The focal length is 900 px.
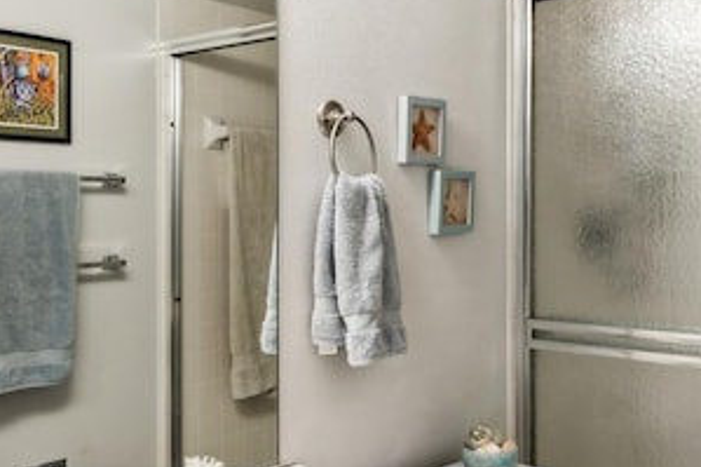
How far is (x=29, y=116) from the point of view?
127 centimetres

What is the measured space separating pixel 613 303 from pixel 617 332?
0.22 ft

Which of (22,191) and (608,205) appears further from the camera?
(608,205)

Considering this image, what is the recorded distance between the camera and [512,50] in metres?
2.24

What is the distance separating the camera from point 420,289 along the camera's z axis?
78.4 inches

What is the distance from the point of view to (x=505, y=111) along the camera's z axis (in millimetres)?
2241

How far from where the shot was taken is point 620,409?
6.82 feet

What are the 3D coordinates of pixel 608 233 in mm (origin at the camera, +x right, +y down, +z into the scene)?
(611, 0, 2089)

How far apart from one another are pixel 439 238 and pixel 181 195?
2.39ft

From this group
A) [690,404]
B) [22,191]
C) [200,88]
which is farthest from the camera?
[690,404]

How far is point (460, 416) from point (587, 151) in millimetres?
699

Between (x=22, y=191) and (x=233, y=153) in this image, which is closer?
(x=22, y=191)

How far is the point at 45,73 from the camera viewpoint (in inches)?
50.2

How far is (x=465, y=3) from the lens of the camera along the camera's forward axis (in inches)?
82.8

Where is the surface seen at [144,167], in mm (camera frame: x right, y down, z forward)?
(-319, -103, 1419)

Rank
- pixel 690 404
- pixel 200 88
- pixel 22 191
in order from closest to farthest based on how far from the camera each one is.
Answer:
pixel 22 191, pixel 200 88, pixel 690 404

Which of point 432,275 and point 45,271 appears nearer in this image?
point 45,271

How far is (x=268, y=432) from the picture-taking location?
163 cm

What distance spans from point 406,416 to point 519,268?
1.73ft

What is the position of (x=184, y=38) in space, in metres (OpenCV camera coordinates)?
(-0.27, -0.32, 1.48)

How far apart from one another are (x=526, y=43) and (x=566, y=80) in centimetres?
15

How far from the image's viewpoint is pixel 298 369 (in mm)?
1705

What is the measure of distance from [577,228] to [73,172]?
4.13 feet
